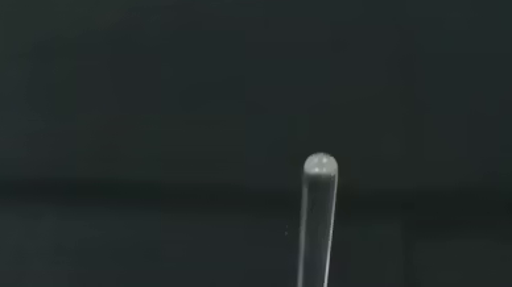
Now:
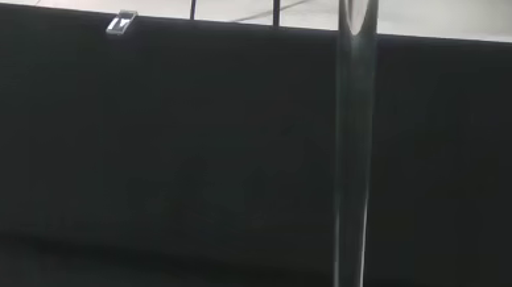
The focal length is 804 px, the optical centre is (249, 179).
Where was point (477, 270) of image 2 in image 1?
[425, 164]
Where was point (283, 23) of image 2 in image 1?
out of view
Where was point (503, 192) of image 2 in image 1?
[446, 77]
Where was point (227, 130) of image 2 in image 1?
[147, 38]
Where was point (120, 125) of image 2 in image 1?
[28, 43]
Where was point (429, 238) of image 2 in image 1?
[373, 135]
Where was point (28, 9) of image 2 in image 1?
out of view
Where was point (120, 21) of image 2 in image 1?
out of view
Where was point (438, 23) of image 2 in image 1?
out of view
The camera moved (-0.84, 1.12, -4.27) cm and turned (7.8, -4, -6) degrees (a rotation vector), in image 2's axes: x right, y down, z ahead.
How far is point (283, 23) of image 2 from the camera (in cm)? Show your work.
Match in image 1: out of view, so can't triangulate
Estimated depth: about 236.1 cm
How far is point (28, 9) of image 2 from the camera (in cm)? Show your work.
Match in image 1: out of view, so can't triangulate
Estimated depth: about 85.6 cm
